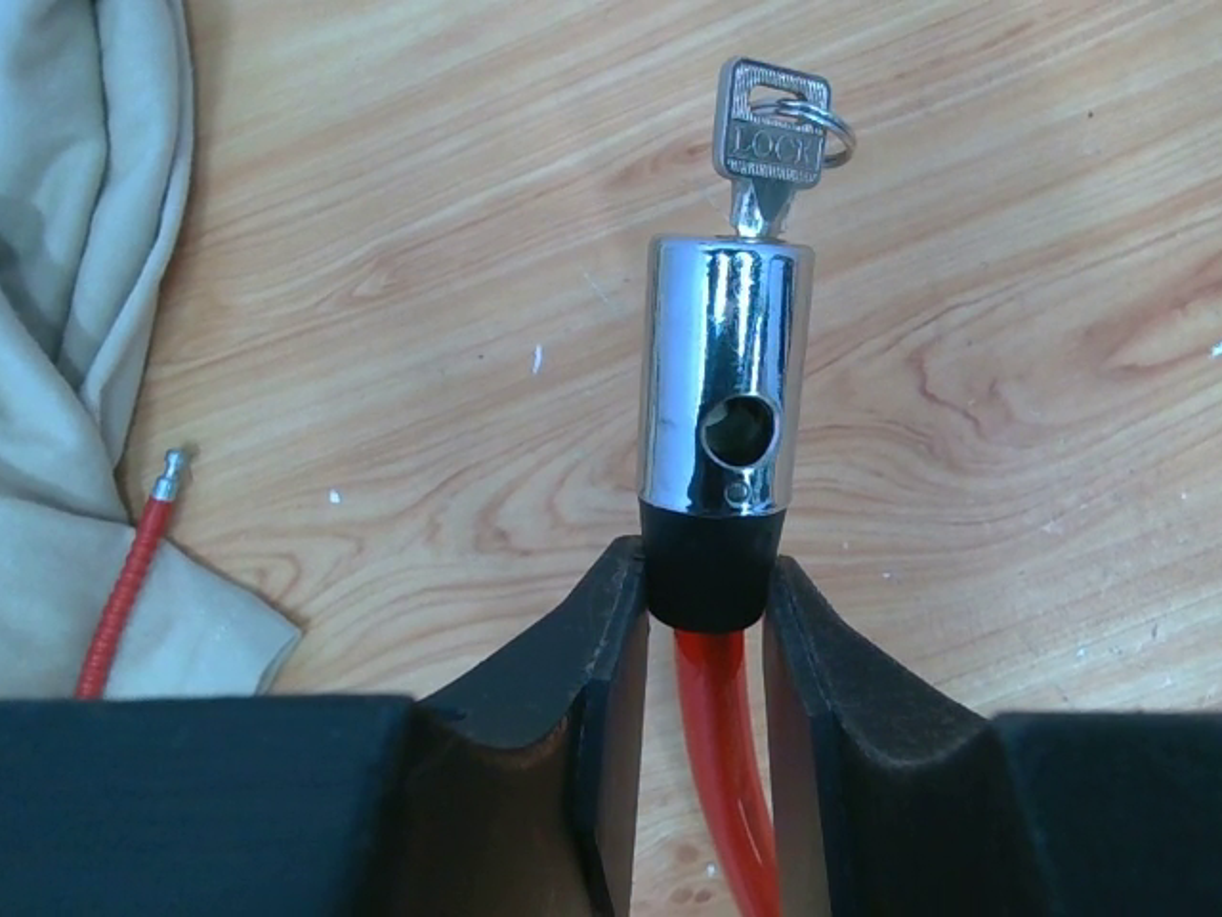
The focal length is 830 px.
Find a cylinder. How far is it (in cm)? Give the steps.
Pixel: (730, 285)
Endpoints: (711, 631), (732, 240)
Size in the image = √((732 - 711)² + (631 - 240)²) = 392 px
Actual size ≈ 5.9 cm
Distance = focal length × actual size / size in the image = 830 × 5.9 / 392 = 12.5 cm
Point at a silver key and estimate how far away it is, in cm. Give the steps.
Pixel: (768, 144)
Endpoints: (774, 235), (791, 70)
Size in the image = √((791 - 774)² + (235 - 70)²) = 166 px
Actual size ≈ 2.4 cm
Distance = focal length × actual size / size in the image = 830 × 2.4 / 166 = 12.0 cm
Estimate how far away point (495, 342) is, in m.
0.209
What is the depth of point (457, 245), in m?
0.209
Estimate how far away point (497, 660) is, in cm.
9.4
